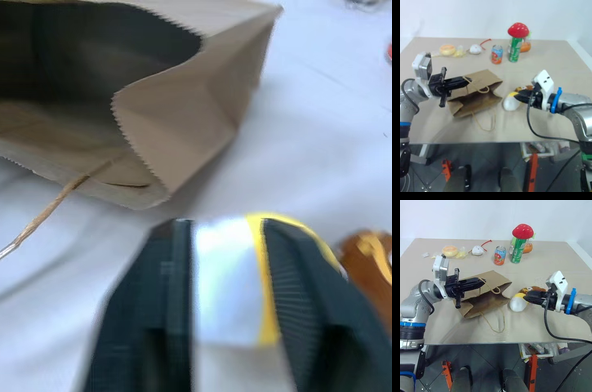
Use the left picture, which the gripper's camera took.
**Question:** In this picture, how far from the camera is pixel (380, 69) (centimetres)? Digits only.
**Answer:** 33.8

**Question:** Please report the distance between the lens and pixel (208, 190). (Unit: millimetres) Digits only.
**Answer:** 236

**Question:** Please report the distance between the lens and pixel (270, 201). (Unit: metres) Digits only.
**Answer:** 0.231

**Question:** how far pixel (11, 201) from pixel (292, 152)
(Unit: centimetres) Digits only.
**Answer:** 21.7

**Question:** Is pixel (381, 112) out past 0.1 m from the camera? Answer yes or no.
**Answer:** yes

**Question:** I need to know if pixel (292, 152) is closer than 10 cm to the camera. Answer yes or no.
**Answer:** no

